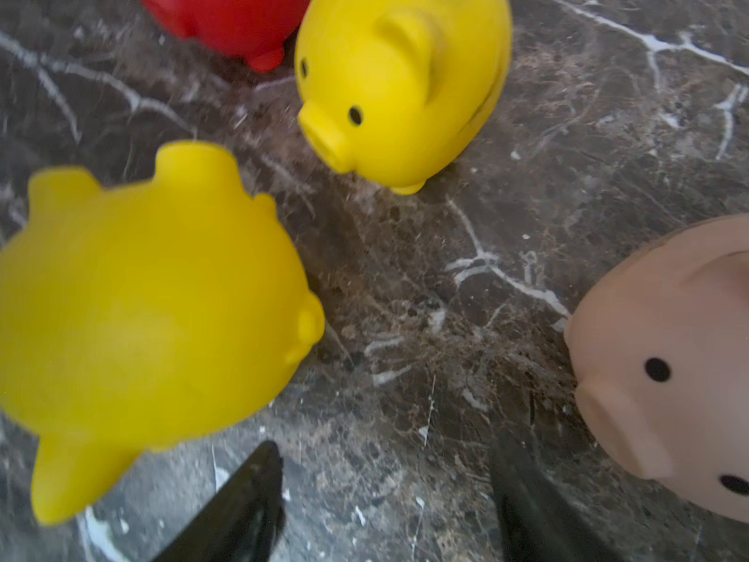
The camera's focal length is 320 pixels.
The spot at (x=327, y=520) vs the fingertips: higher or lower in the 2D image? lower
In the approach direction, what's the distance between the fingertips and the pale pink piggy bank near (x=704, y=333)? about 2.2cm
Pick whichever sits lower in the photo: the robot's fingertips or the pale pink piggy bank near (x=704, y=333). the robot's fingertips
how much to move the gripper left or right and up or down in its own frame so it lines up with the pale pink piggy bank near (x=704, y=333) 10.2cm right and 2.7cm up
